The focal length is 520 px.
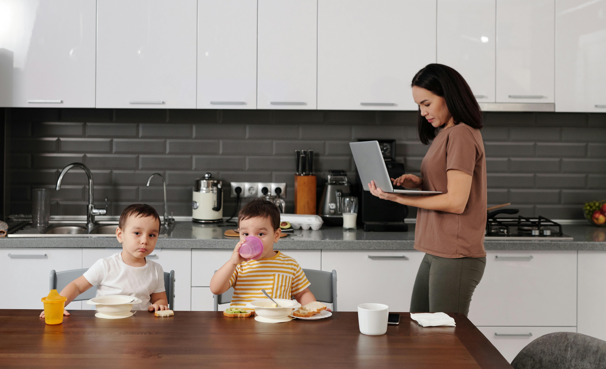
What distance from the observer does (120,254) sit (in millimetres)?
1671

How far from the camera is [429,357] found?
1.15 m

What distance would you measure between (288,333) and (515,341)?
170 centimetres

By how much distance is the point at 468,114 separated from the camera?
1784 mm

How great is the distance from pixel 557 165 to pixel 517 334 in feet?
3.75

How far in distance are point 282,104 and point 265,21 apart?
0.43 m

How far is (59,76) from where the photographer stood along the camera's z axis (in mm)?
2684

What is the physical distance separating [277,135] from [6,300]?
1632mm

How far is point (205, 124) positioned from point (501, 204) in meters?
1.73

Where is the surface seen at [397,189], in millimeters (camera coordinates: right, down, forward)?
(395, 20, 2158)

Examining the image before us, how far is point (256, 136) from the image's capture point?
3.07 meters

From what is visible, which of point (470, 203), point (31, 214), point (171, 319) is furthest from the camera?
point (31, 214)

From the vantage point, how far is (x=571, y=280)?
2.51 meters

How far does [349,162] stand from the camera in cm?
309

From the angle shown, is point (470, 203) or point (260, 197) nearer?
point (470, 203)

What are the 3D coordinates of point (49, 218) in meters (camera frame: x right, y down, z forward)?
(-1.41, 0.19, 2.88)

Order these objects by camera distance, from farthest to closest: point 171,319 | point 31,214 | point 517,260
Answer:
point 31,214 → point 517,260 → point 171,319

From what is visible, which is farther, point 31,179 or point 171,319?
point 31,179

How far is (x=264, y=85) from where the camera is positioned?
8.93ft

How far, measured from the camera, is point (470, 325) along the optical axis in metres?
1.38

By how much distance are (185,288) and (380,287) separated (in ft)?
3.06

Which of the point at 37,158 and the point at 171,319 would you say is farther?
the point at 37,158

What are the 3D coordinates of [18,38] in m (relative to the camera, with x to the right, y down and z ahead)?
(-1.47, -0.75, 2.66)
